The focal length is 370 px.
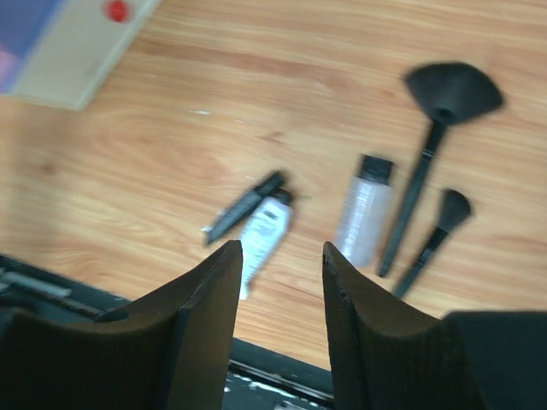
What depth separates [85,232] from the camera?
1.362ft

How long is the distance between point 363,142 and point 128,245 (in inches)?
10.48

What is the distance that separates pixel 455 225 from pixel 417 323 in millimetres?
257

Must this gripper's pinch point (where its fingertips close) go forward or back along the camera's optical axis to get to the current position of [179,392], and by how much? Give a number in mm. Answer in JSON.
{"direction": "back", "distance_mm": 78}

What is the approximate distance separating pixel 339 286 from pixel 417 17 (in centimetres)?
29.2

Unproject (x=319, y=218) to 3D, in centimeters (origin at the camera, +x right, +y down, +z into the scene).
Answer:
(4.3, 1.2, 33.8)

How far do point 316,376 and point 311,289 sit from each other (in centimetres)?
8.6

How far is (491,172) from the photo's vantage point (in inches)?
11.54

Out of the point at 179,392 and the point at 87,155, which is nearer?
the point at 179,392

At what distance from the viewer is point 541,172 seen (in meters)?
0.282

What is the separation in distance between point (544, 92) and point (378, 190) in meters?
0.153

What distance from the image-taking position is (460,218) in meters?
0.291

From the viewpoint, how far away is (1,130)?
0.438 metres

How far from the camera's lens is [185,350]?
0.075 m

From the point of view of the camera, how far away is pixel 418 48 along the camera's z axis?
0.991 feet

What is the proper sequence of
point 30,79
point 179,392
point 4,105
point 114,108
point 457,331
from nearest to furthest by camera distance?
1. point 457,331
2. point 179,392
3. point 30,79
4. point 114,108
5. point 4,105

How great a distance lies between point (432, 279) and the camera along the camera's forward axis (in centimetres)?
31.3

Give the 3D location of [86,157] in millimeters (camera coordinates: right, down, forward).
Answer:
(-201, -51, 407)

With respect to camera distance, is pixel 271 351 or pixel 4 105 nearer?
pixel 271 351

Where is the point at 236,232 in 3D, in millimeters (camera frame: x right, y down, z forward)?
(-35, 27, 361)

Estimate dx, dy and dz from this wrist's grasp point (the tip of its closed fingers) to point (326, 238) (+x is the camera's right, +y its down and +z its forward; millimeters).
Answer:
(47, 12, 188)

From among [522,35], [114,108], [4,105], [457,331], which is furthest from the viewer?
[4,105]

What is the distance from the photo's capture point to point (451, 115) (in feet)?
0.952

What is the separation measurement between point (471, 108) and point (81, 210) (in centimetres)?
40.0

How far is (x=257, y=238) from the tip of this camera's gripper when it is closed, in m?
0.192

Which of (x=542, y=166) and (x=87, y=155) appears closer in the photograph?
(x=542, y=166)

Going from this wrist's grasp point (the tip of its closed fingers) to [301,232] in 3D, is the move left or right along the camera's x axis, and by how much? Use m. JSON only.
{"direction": "right", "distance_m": 0.024}
